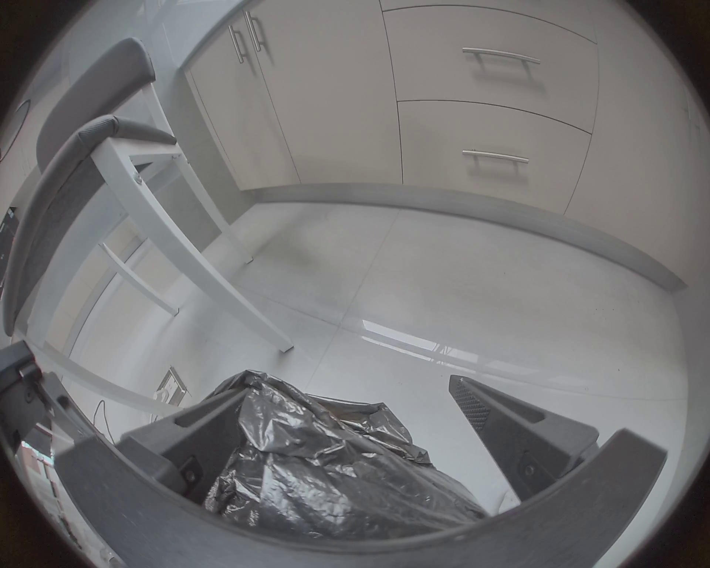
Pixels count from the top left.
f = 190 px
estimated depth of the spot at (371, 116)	38.2 cm.
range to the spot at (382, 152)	45.2 cm.
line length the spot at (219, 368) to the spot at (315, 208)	64.8 cm.
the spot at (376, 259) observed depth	49.8 cm.
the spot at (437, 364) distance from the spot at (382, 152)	52.4 cm.
